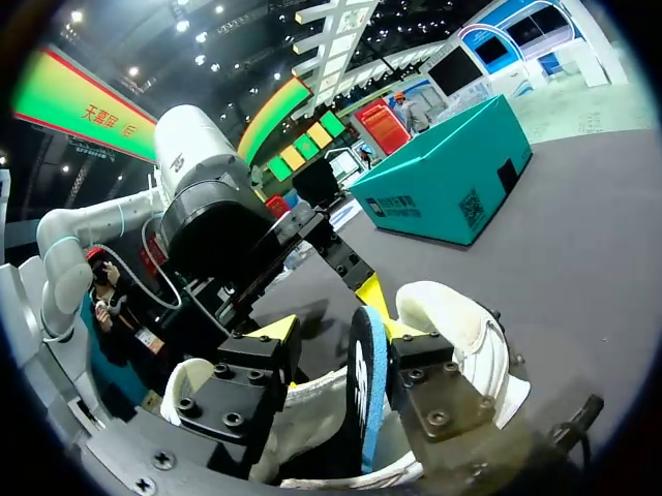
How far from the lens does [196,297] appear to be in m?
1.67

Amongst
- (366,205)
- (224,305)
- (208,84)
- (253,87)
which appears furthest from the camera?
(253,87)

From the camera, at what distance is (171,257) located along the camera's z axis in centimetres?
11.0

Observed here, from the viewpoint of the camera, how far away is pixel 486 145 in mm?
257

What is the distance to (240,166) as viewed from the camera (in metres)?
0.20

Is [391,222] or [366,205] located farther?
[366,205]

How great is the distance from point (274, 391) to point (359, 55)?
8.92 m

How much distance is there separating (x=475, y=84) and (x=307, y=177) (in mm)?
5991

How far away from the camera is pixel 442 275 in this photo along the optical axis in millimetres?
266

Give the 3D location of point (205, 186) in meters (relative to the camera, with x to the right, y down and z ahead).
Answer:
(-0.082, -0.032, 0.118)

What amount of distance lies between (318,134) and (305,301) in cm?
762.6

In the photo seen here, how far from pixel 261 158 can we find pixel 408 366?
8.10 meters

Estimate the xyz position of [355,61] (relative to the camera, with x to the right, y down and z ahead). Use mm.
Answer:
(717, -6491, 6139)

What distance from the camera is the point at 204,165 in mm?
170

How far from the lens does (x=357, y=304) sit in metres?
0.36

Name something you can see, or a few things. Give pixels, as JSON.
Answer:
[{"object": "insole", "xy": [366, 382]}]

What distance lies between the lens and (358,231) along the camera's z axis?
71.9cm

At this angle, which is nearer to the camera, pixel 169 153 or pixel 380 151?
pixel 169 153
